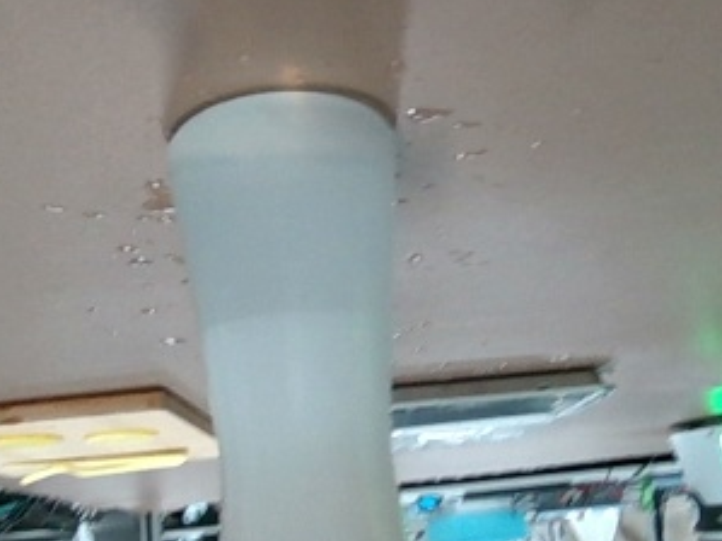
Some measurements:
Point 662,196 is at a depth of 383 millimeters.
The distance separating point 703,167 and point 293,109 is roughly 178 millimeters.
Point 264,344 is at a depth of 249 millimeters.
The range from the camera to point 703,167 is 357 millimeters.
Point 51,329 has a depth from the camera of 494 millimeters.
